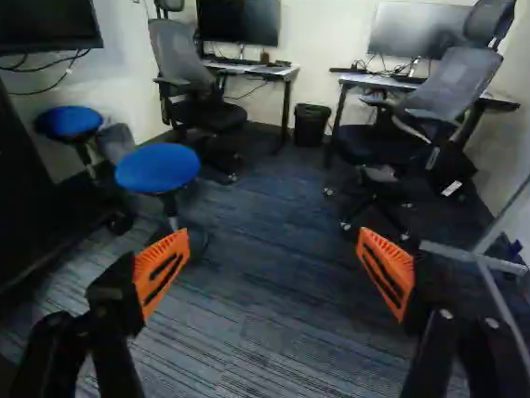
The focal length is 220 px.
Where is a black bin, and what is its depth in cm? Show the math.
Pixel: (311, 124)
Edges: (312, 104), (312, 147)
Size in the image = 147 − 104 = 43 px
True size ≈ 45.6 cm
Depth = focal length × true size / size in the image = 220 × 45.6 / 43 = 233.3 cm
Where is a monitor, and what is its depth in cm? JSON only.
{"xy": [238, 19], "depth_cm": 208.0}
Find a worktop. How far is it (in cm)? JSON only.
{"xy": [257, 70], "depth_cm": 197.9}
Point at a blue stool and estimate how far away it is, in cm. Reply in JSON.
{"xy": [156, 168], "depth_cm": 89.5}
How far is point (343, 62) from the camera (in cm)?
216.9
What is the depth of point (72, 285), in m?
1.025
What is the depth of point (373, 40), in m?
1.889
